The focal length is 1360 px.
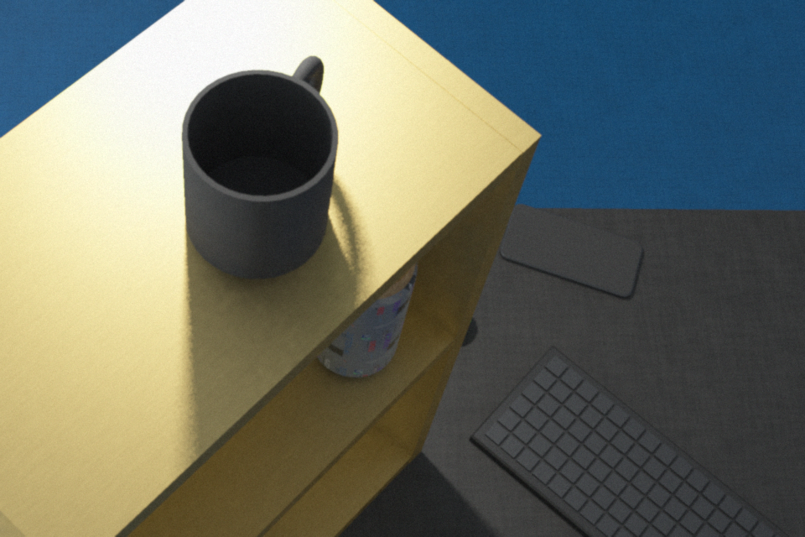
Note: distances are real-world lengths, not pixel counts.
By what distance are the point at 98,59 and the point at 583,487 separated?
158.5 cm

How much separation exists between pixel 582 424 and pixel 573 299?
0.466 ft

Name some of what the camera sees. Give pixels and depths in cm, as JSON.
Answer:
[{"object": "phone", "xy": [571, 251], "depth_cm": 140.0}]

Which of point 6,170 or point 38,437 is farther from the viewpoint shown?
point 6,170

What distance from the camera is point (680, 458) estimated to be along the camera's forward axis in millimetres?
1298

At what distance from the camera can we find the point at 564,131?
2594 millimetres

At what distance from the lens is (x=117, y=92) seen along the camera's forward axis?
0.79 meters

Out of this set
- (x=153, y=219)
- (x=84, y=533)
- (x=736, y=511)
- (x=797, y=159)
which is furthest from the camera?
(x=797, y=159)

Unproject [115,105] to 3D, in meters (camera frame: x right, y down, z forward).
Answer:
(-0.165, -0.094, 0.784)

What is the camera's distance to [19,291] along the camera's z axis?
2.373ft

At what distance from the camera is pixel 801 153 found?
2.64m

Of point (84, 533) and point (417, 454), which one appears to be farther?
point (417, 454)

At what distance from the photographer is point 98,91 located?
30.99 inches

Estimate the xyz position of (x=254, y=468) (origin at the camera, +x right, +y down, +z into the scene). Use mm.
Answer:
(-105, 142, 968)

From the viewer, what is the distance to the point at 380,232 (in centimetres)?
76.6

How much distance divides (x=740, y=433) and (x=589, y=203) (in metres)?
1.22

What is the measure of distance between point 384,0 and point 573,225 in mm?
1379

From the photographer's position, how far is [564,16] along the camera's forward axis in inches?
107.22
